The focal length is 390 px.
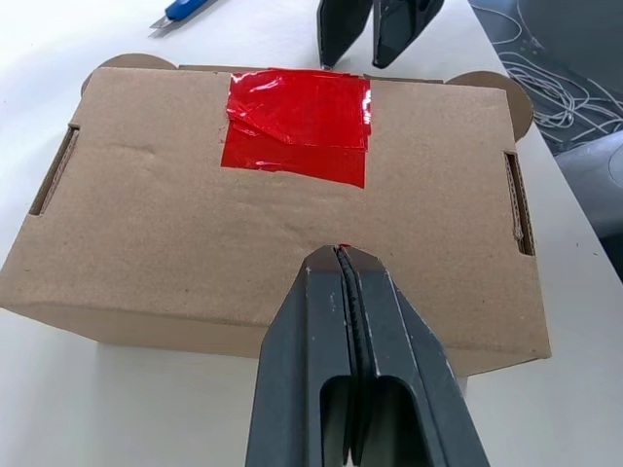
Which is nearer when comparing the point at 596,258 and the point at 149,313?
the point at 149,313

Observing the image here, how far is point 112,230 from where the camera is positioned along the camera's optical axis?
110mm

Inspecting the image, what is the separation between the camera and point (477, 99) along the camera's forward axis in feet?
0.428

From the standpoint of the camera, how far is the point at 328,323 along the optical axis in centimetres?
6.3

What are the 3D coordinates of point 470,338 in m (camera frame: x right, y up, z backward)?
(0.040, -0.026, -0.096)

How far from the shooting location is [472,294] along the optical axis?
0.100 metres

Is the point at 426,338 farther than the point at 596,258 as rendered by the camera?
No

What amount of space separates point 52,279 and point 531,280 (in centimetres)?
12.8

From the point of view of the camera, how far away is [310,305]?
67 millimetres

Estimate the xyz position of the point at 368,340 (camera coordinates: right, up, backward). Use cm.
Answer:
(0.9, -1.7, -6.1)

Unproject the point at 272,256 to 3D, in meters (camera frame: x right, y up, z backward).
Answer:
(-0.011, -0.006, -0.106)

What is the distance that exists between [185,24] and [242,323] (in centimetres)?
26.9

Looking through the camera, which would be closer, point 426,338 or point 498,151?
point 426,338

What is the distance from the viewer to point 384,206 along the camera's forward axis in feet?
0.366

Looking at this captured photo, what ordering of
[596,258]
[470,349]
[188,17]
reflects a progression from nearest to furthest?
1. [470,349]
2. [596,258]
3. [188,17]

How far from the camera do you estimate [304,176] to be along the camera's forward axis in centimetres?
11.2

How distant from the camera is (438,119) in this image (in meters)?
0.128

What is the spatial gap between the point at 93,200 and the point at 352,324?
9.3cm

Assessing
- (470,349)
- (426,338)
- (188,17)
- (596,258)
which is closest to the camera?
(426,338)

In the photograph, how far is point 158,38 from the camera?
0.901 ft

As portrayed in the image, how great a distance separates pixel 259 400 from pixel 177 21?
1.005 ft

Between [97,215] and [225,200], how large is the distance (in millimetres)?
39

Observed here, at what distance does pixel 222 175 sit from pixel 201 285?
3.5 cm
